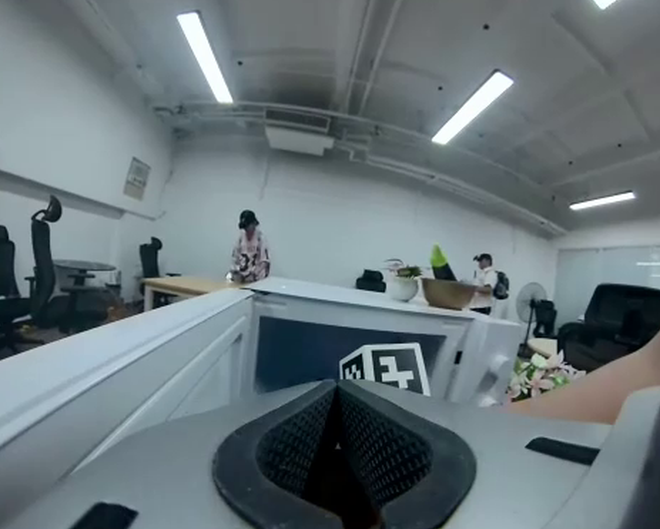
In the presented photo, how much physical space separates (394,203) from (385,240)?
662mm

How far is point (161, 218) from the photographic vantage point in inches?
129.03

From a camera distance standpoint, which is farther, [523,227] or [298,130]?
[523,227]

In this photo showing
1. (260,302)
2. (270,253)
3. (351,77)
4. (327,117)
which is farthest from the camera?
(270,253)

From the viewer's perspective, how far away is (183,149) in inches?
129.49

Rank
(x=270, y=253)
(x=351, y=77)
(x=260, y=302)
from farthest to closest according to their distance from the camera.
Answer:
(x=270, y=253) → (x=351, y=77) → (x=260, y=302)

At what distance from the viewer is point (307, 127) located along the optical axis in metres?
2.699

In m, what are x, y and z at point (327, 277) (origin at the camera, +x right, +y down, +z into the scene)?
(-0.045, 0.206, 3.465)

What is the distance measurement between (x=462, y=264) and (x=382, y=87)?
317.4 cm

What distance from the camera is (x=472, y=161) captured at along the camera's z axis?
355.9cm

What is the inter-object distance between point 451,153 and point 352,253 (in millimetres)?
2668

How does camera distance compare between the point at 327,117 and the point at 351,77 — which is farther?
the point at 327,117

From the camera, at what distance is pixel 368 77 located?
2283mm

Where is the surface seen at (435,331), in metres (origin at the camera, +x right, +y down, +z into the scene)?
(0.172, 0.108, 0.322)

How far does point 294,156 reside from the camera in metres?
3.431

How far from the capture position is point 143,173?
8.782 feet

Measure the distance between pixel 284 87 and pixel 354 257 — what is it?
2775 millimetres

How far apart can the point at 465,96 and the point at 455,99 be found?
14.7 cm

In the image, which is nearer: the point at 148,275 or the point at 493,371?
the point at 493,371

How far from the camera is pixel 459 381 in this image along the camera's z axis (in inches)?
12.30

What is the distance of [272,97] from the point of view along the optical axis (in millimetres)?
2794

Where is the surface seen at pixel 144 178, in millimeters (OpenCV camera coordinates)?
(-2962, -1412, 2739)

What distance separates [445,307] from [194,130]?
15.588 ft
